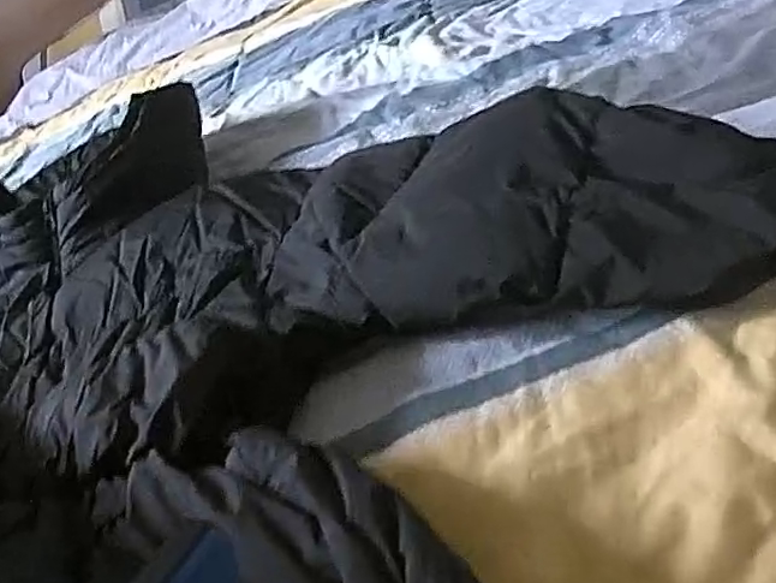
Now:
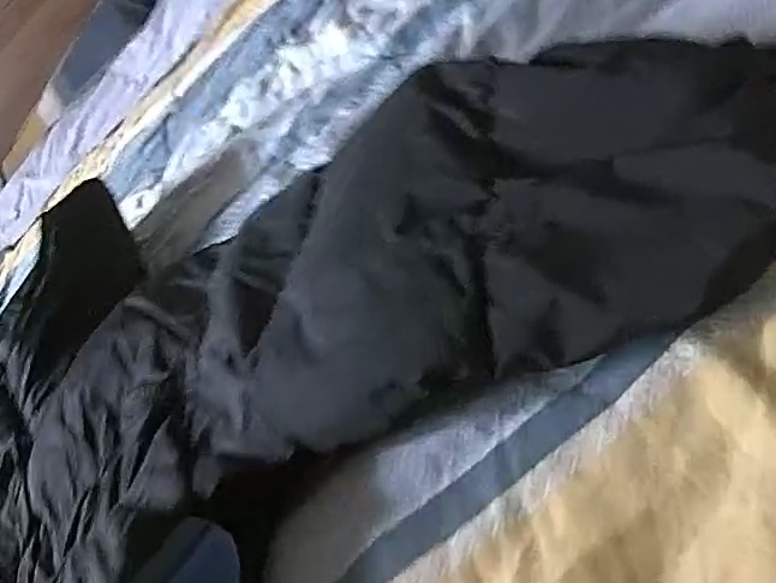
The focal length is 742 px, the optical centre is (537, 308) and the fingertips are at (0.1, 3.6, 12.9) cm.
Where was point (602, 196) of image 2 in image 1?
[661, 206]
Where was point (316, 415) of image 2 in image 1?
[405, 292]
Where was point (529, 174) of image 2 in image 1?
[611, 179]
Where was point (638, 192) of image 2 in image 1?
[686, 210]
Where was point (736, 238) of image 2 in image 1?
[741, 255]
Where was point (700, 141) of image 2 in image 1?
[734, 191]
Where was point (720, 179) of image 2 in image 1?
[741, 218]
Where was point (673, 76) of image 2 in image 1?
[725, 148]
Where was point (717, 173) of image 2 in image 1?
[740, 214]
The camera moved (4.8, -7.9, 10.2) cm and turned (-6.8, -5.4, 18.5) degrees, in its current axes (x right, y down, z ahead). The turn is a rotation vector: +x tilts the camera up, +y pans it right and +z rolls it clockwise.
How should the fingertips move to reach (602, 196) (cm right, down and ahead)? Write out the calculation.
Match in image 1: (661, 206)
Lens distortion: small
Corrected for the turn = (661, 206) rotated by (6.8, 5.4, -18.5) degrees = (682, 65)
Shift in y = 65 − 196 = -131 px
Pixels from centre = 65 − 308 = -243 px
Depth = (focal length × move down − pixels from centre × move ahead) ÷ shift = (742 × (-7.9) − (-243) × 10.2) ÷ (-131) = (-5861.8 − (-2478.6)) ÷ (-131) = -3383.2 ÷ (-131) = 25.8 cm
Right of the camera = (x − centre x) × depth ÷ focal length = (602 − 537) × 25.8 ÷ 742 = 2.3 cm
Down from the camera = (y − centre y) × depth ÷ focal length = (196 − 308) × 25.8 ÷ 742 = -3.9 cm
From the fingertips = (right, down, depth) − fingertips = (2.3, -3.9, 25.8) − (0.1, 3.6, 12.9) = (2.2, -7.5, 12.9) cm
Is that point where the fingertips would close? no
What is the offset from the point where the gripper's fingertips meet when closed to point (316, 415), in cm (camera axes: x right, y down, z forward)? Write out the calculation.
Match in image 1: (405, 292)
Lens distortion: small
Corrected for the turn = (405, 292) rotated by (6.8, 5.4, -18.5) degrees = (462, 237)
Shift in y = 237 − 415 = -178 px
Pixels from centre = 237 − 308 = -71 px
Depth = (focal length × move down − pixels from centre × move ahead) ÷ shift = (742 × (-7.9) − (-71) × 10.2) ÷ (-178) = (-5861.8 − (-724.2)) ÷ (-178) = -5137.6 ÷ (-178) = 28.9 cm
Right of the camera ≈ -9.0 cm
Down from the camera ≈ 4.3 cm
From the fingertips = (right, down, depth) − fingertips = (-9.0, 4.3, 28.9) − (0.1, 3.6, 12.9) = (-9.1, 0.7, 16.0) cm
Is that point where the fingertips would close? no
